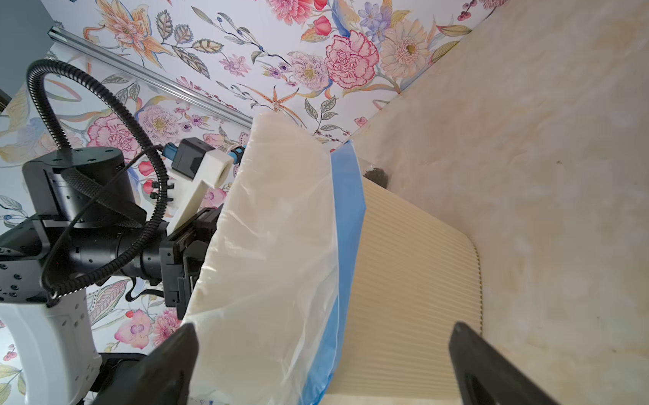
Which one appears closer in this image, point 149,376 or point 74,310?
point 149,376

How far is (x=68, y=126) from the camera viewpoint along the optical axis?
29.79 inches

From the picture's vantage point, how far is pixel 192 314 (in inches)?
5.62

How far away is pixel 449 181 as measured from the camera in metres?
0.41

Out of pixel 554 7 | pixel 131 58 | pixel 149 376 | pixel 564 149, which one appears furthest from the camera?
pixel 131 58

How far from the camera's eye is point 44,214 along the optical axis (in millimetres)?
234

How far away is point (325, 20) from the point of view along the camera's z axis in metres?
0.53

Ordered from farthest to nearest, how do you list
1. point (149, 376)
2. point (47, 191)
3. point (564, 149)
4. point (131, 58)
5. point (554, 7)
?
point (131, 58) → point (554, 7) → point (564, 149) → point (47, 191) → point (149, 376)

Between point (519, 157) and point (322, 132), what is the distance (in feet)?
2.20

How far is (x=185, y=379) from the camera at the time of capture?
9.1cm

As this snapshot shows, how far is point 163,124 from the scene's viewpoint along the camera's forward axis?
86.4 centimetres

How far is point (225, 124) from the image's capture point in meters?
0.95

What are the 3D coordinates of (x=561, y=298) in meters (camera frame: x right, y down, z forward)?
(0.219, 0.083, 0.239)

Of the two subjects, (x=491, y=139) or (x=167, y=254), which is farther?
(x=491, y=139)

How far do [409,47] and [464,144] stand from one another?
260 mm

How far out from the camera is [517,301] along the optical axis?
27.2 cm

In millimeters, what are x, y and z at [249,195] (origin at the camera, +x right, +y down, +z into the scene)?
(-52, -5, 177)

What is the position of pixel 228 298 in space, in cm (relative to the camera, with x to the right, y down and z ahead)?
(-5.6, 5.2, 15.0)

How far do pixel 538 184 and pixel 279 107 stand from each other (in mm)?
736

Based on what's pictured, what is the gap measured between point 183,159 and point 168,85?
816 mm

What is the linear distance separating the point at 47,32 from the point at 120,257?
1.02 m

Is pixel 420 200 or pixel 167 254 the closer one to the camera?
pixel 167 254

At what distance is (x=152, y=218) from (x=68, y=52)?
37.01 inches
